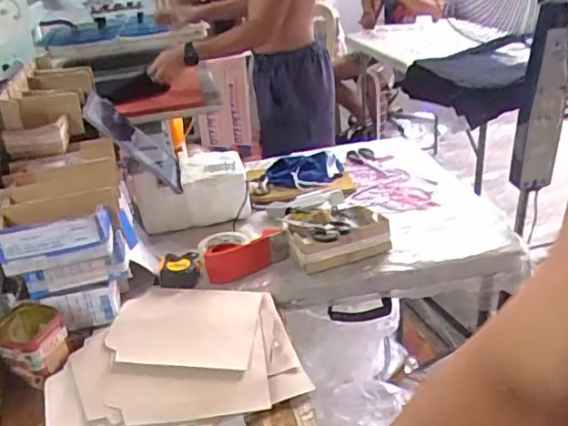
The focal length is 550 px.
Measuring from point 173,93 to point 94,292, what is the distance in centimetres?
90.9

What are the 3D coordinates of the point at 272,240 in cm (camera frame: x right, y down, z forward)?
(-2.2, 5.3, 105.3)

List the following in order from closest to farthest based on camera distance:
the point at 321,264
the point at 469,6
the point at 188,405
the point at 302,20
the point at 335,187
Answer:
the point at 188,405 < the point at 321,264 < the point at 469,6 < the point at 335,187 < the point at 302,20

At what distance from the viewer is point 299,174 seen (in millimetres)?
1354

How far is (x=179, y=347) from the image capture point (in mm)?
820

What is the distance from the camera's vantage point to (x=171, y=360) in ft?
2.651

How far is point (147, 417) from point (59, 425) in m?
0.120

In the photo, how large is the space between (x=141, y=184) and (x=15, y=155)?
25.9 centimetres

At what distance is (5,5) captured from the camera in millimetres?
1557

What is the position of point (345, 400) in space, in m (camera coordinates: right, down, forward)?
(0.144, 0.441, 1.303)

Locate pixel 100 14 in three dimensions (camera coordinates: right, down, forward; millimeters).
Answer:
(-700, -759, 2053)

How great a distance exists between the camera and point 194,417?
2.425 feet

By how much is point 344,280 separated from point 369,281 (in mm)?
45

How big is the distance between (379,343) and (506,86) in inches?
42.71

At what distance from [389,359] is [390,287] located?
912 mm

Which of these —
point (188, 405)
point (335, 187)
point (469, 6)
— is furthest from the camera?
point (335, 187)

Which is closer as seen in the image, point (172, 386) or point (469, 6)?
point (172, 386)

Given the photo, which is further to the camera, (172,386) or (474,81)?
(474,81)

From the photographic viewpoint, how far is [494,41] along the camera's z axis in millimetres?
2149

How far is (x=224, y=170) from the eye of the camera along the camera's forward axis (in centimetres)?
120.1

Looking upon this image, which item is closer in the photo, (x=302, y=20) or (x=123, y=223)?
(x=123, y=223)

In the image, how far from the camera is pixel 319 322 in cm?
133.9

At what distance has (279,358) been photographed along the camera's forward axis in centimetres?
83.9
